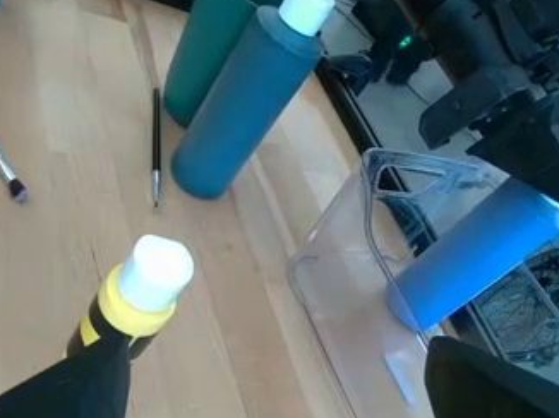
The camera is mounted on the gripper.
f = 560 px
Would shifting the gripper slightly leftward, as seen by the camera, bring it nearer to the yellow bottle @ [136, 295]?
Yes.
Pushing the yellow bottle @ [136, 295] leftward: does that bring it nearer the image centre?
No.
